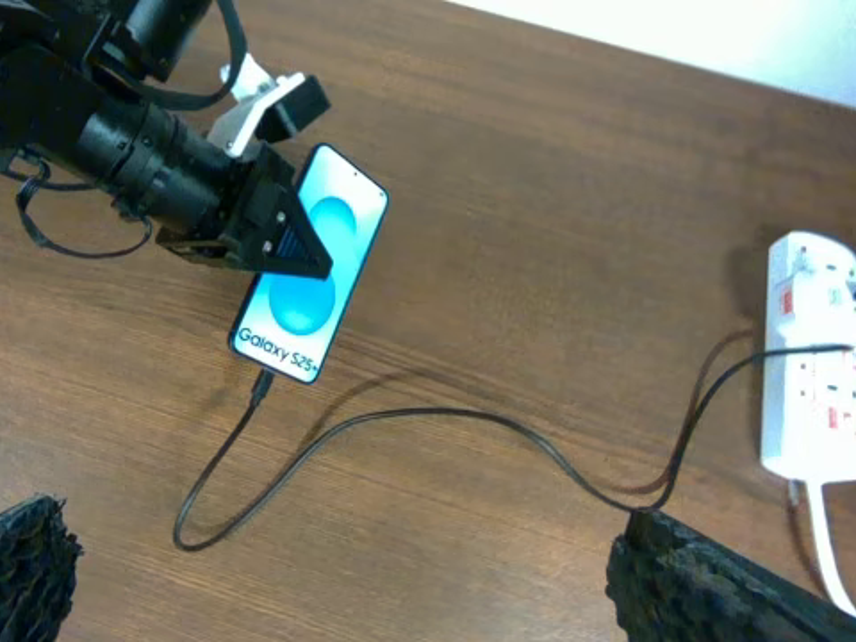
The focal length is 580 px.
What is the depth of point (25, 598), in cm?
8.2
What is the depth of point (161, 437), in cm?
41.9
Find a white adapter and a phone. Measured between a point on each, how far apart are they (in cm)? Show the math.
White adapter: pixel (814, 453), depth ≈ 41.5 cm
Phone: pixel (291, 312), depth ≈ 40.7 cm
Offset across the image ≈ 39.1 cm
Depth offset = 41.5 - 40.7 = 0.8 cm
Straight-line distance = √(offset across the image² + depth offset²) = √(39.1² + 0.8²) = 39.1 cm
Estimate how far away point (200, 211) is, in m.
0.325
